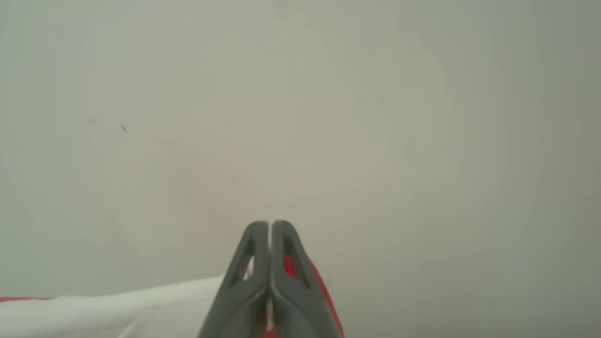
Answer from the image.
Let me know the depth of the pale wall located at (328,72). I need it in cm. Round it. Say it as you would aloud.
Answer:
Thirty-three centimetres.
Depth reading at the spot at (346,4)? I need it in cm. Round it. Say it as you would aloud.
Answer:
Thirty centimetres.
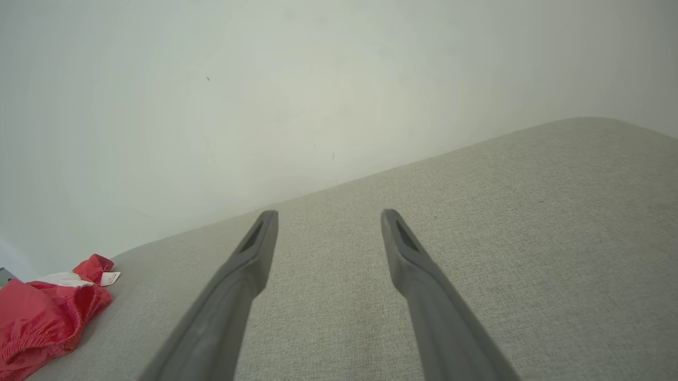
Let me know the depth of the spot at (74,105). I need it in cm. Round it. Say it as you would aloud.
Answer:
Fifty-five centimetres.
Depth reading at the spot at (364,260)? I need it in cm. Round it. Say it as you would aloud.
Answer:
Twenty-six centimetres.
